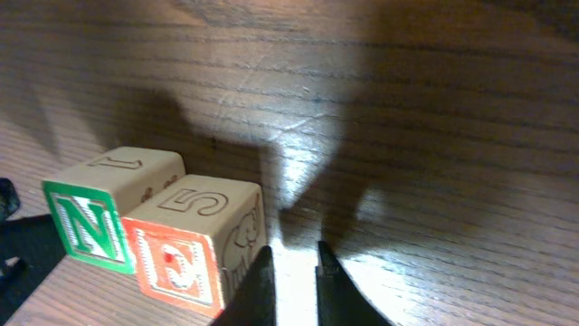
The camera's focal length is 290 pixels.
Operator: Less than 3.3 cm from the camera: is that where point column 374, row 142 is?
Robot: No
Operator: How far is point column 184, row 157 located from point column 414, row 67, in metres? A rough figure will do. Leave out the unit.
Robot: 0.08
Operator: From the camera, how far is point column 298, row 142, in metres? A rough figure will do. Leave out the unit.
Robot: 0.09
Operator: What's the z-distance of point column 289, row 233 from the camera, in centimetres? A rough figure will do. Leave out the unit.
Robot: 10
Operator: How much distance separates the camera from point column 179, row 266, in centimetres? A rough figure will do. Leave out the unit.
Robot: 8
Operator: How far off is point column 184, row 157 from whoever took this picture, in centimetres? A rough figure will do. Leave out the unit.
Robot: 11
